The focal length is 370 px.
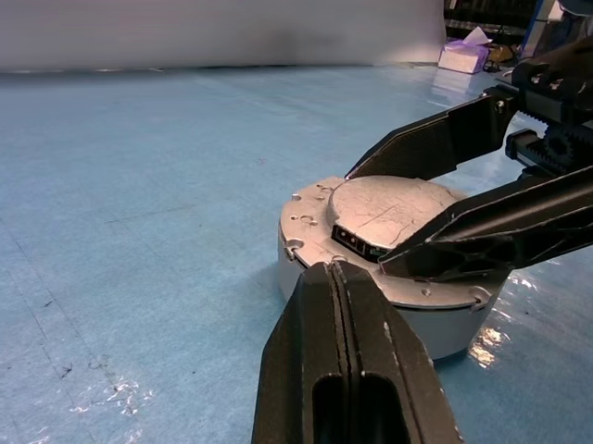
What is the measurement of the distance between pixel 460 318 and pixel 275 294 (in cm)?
7.9

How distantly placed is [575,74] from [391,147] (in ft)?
0.22

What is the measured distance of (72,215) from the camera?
0.649ft

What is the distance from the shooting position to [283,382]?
6.2 centimetres

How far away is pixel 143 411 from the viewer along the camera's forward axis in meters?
0.11

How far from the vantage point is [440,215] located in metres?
0.11

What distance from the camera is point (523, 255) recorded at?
0.341 ft

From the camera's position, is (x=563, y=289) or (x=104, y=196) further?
(x=104, y=196)

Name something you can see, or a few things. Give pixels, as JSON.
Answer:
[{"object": "housing", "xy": [306, 268]}]

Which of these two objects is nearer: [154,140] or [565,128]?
[565,128]

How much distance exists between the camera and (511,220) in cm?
10.2

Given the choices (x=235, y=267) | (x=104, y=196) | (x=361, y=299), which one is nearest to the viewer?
(x=361, y=299)

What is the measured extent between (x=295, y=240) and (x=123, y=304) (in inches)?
2.98

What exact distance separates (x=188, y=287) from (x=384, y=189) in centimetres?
9.6

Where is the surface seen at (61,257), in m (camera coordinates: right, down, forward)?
(-0.110, 0.015, 0.168)

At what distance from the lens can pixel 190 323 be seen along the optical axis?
14.4 cm

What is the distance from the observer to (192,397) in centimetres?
11.9

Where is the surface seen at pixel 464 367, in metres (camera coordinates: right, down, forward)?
(0.065, 0.055, 0.141)
